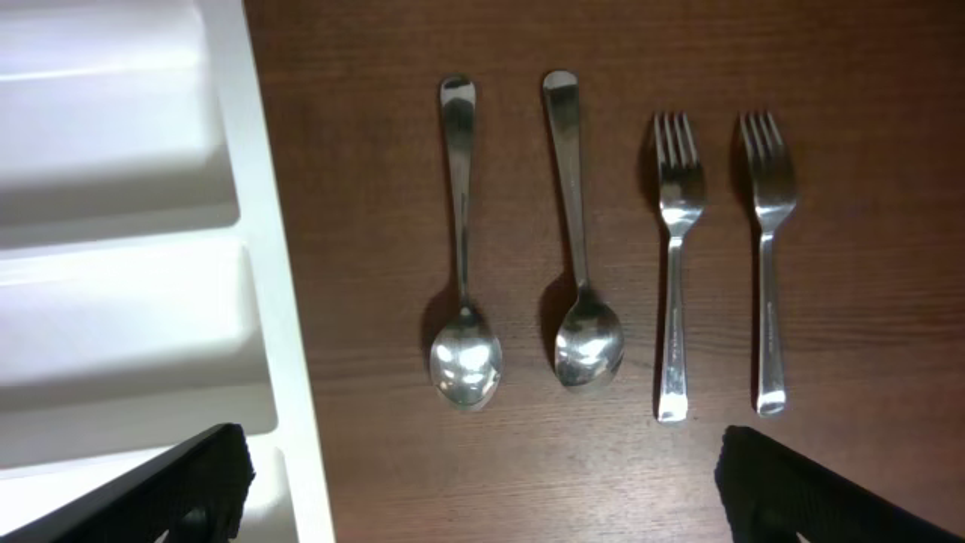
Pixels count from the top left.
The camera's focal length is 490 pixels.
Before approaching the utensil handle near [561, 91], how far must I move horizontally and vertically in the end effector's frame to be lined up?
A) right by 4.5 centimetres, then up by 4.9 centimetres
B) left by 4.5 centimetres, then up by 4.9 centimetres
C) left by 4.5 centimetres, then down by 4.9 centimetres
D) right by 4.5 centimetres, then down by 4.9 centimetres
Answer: A
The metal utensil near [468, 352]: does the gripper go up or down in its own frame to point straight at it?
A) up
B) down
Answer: B
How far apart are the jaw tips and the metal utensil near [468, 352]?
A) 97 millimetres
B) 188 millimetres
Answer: B
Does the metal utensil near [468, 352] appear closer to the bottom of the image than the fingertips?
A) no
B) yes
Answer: A
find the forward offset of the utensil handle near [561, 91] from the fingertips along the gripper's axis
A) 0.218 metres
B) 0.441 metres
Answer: A
